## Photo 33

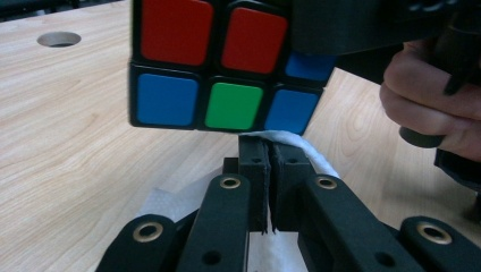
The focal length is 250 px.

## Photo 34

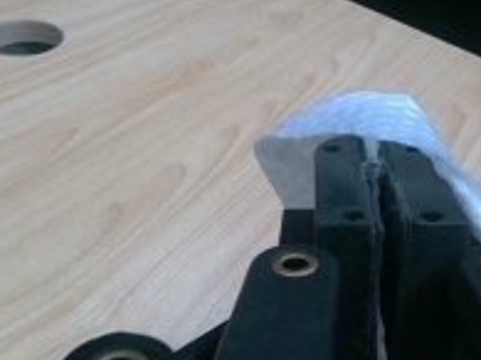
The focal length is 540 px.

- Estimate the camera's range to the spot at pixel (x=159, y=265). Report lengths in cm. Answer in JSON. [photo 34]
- {"estimate_cm": 25.2}
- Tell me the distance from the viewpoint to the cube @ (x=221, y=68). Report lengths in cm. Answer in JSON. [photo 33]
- {"estimate_cm": 5.5}
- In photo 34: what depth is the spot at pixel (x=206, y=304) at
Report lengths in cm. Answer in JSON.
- {"estimate_cm": 23.9}
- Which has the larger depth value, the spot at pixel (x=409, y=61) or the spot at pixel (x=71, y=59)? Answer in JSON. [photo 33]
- {"estimate": "spot at pixel (x=71, y=59)"}
